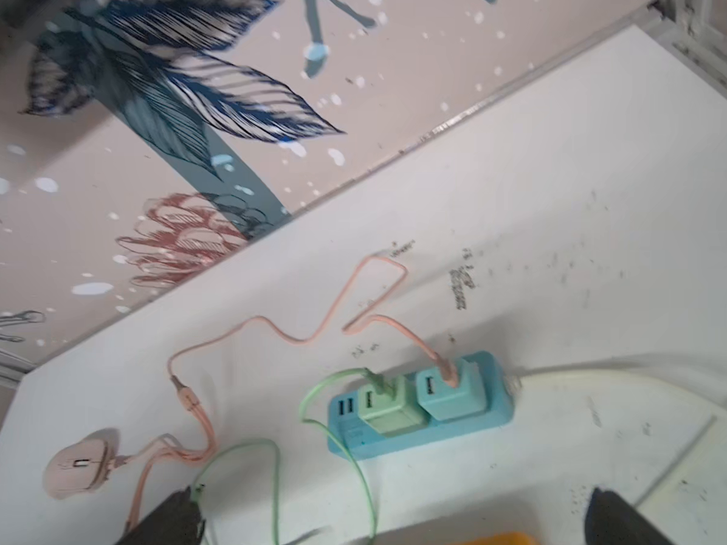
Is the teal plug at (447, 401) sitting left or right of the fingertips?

Right

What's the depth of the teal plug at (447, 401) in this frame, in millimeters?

284 millimeters

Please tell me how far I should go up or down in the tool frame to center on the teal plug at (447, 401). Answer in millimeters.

Down by 110 millimeters

